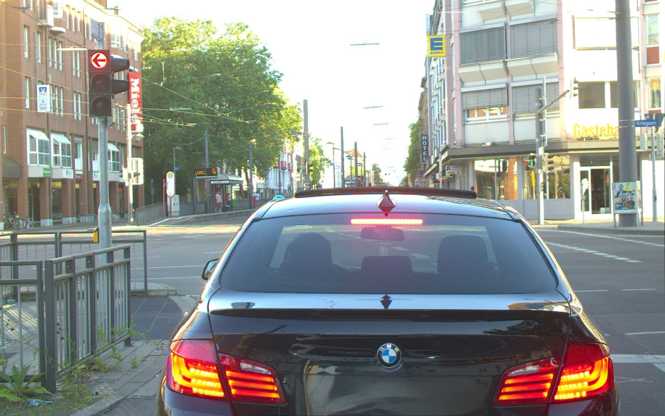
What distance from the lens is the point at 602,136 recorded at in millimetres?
56970

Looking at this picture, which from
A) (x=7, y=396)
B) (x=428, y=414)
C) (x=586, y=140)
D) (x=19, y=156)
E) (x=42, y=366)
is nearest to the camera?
(x=428, y=414)

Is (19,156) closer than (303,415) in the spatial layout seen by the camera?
No

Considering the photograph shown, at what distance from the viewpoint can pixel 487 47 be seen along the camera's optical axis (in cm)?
6054

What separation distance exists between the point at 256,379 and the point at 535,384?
939 mm

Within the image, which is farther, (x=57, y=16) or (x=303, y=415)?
(x=57, y=16)

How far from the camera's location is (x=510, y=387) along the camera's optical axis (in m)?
3.90

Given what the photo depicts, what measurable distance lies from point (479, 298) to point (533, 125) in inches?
2172

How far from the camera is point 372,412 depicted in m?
3.94

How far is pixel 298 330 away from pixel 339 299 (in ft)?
0.58

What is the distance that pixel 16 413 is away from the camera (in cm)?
776

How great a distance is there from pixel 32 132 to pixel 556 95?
36.7 m

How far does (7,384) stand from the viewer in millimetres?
8596

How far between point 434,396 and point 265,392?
57 cm

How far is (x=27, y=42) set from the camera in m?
75.9

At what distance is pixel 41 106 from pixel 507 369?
252 feet

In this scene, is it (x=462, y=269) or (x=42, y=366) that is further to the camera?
(x=42, y=366)

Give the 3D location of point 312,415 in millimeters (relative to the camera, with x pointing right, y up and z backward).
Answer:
(-58, -676, -3825)

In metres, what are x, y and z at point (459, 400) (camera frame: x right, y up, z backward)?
(0.43, -0.65, -3.95)

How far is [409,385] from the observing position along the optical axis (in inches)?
156

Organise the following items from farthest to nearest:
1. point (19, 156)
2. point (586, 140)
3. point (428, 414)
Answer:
point (19, 156), point (586, 140), point (428, 414)

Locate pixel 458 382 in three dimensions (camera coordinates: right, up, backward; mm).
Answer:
(423, -584, -3917)

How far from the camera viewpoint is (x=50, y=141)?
254 feet
